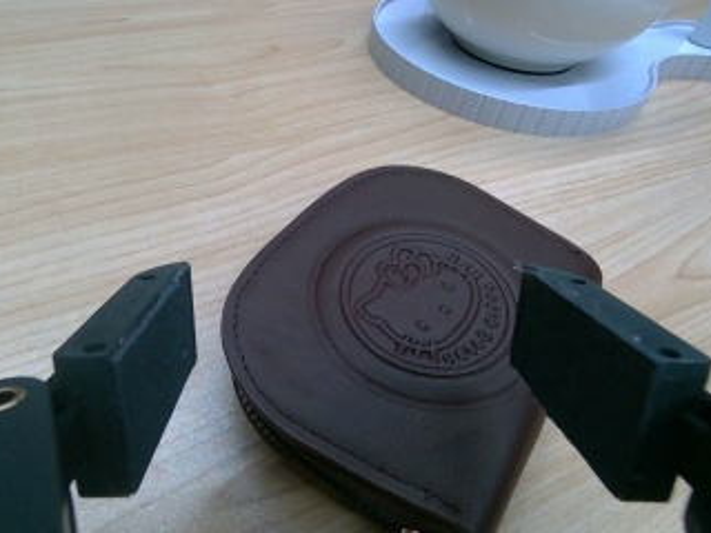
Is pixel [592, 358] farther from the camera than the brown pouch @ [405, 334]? no
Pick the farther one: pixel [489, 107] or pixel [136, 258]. pixel [489, 107]
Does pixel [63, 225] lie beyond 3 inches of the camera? yes
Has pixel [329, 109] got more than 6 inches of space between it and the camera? yes
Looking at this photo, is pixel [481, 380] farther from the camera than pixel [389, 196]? no
